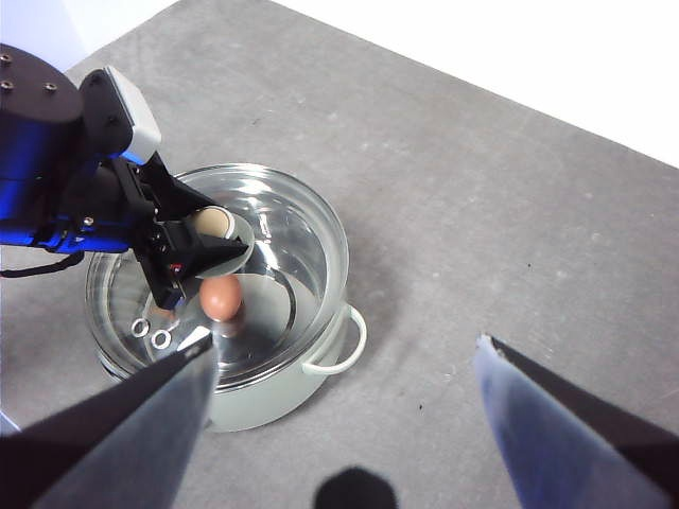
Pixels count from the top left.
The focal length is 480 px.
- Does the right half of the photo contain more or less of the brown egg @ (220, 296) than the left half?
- less
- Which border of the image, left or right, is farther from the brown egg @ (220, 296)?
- right
